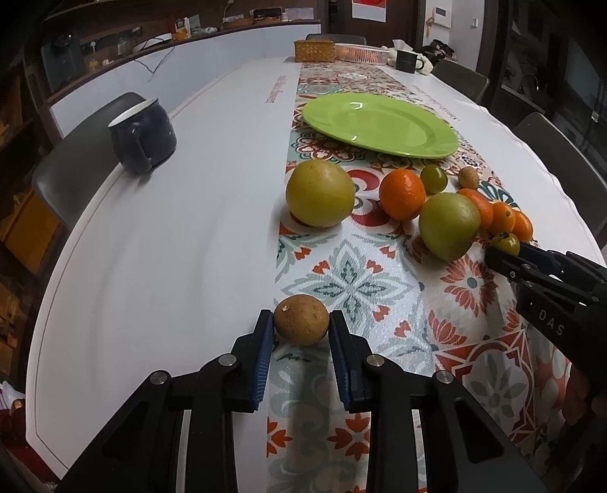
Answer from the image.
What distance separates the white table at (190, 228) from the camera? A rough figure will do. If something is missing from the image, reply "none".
184 millimetres
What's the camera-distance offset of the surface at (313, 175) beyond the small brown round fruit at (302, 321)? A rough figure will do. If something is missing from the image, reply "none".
45 millimetres
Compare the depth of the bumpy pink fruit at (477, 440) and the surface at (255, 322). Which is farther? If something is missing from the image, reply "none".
none
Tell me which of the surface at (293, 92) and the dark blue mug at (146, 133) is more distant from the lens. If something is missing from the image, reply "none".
The surface at (293, 92)
